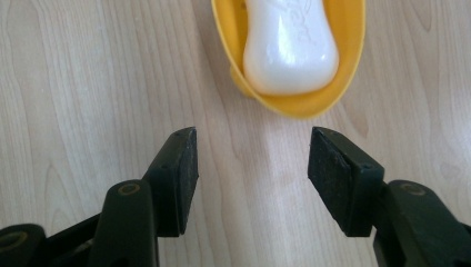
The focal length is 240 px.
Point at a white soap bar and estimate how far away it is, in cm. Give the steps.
Pixel: (290, 52)
Edges: (246, 47), (336, 47)
Size in the image = 336 - 246 = 90 px
Physical size ≈ 4.7 cm
Distance from the camera = focal length · physical size / size in the image = 240 · 4.7 / 90 = 12.5 cm
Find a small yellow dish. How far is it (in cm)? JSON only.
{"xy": [300, 106], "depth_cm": 12.6}
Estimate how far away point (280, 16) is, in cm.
12.1
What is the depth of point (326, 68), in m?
0.125
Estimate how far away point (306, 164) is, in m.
0.172
